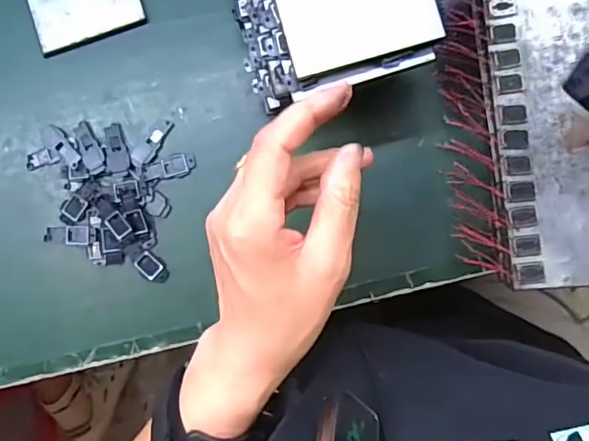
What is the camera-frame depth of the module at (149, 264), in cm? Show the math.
Edges: (138, 255), (165, 280)
Physical span across the view ~ 2.6 cm
Span in pixels = sqrt((165 - 138)**2 + (280 - 255)**2) = 37 px
Focal length ~ 520 px
Distance from the camera = focal length * physical span / span in pixels = 520 * 2.6 / 37 = 36.5 cm
